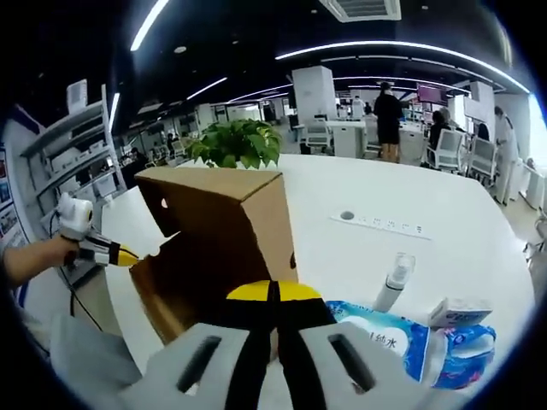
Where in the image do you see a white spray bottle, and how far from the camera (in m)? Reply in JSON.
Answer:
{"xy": [393, 278], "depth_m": 0.174}

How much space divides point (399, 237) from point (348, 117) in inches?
210.51

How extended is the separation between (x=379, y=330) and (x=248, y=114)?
6.36 m

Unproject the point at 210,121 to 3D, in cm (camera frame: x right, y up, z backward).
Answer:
(-224.2, 285.0, -567.1)

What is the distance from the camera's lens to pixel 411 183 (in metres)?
0.57

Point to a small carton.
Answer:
[461, 312]

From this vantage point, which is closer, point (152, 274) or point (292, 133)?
point (152, 274)

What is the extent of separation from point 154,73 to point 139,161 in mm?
2153

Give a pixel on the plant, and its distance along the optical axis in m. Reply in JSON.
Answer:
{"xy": [235, 141], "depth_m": 0.611}

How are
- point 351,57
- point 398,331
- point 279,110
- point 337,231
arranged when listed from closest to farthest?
point 398,331, point 337,231, point 351,57, point 279,110

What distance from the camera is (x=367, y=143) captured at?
2.63m

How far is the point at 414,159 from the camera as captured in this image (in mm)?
2101

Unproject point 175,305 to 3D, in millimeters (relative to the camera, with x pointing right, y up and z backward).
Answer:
(-192, -203, -272)

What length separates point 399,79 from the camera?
12.352 feet

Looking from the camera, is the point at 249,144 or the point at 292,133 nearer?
the point at 249,144

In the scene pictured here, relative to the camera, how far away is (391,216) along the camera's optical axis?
1.395ft

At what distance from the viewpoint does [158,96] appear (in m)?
3.85

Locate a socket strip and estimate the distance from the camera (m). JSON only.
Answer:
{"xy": [376, 224], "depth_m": 0.413}

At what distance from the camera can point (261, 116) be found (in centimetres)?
559.3

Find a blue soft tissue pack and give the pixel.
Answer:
(402, 342)

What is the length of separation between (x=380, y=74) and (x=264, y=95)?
13.432 feet

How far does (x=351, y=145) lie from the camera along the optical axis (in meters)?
2.71

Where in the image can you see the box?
[248, 222]
